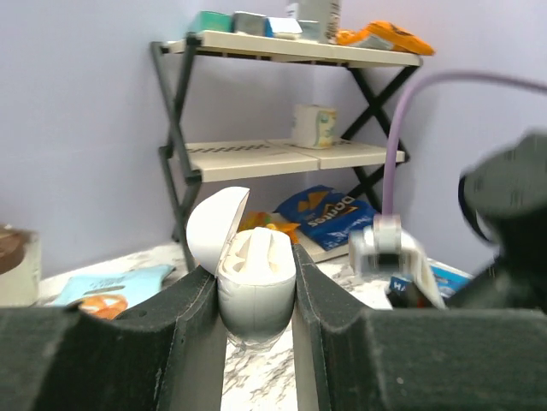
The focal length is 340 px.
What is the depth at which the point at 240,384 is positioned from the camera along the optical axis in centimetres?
6.4

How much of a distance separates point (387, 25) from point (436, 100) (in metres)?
0.217

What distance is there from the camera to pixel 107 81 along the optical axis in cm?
62.8

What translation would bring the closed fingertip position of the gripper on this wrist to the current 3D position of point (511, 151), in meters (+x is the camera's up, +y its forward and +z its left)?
(0.057, 0.066, -0.159)

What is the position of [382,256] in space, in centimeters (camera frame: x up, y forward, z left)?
(-3.3, 23.6, -7.5)

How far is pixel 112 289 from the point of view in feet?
1.747

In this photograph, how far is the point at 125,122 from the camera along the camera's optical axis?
26.36 inches

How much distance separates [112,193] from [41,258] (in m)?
0.178

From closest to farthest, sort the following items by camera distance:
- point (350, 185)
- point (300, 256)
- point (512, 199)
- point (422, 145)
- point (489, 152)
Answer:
point (300, 256), point (512, 199), point (489, 152), point (422, 145), point (350, 185)

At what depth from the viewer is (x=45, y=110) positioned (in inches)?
22.70

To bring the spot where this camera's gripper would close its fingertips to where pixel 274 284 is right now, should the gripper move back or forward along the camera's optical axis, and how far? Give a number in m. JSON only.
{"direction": "back", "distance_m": 0.053}

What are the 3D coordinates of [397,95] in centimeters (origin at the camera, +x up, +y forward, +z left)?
(27.7, 81.0, -29.7)

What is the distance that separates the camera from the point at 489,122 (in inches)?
26.95

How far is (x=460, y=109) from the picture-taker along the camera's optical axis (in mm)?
719

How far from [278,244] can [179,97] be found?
0.523m

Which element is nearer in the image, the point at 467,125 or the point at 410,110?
the point at 467,125

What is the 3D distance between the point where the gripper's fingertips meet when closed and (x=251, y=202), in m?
0.775

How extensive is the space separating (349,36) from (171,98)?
402 mm

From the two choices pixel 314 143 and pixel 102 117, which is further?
pixel 314 143

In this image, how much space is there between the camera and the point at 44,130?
58.3 centimetres

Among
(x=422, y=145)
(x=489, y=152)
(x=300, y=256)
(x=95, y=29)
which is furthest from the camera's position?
(x=422, y=145)

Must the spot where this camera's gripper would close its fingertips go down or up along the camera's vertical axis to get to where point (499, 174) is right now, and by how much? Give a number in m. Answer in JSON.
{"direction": "up", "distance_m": 0.041}

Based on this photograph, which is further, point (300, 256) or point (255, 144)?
point (255, 144)

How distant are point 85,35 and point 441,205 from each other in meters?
0.813

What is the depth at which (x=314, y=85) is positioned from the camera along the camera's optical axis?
3.187ft

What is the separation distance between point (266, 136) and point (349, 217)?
0.312 meters

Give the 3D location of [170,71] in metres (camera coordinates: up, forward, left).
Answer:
(0.278, 0.670, 0.212)
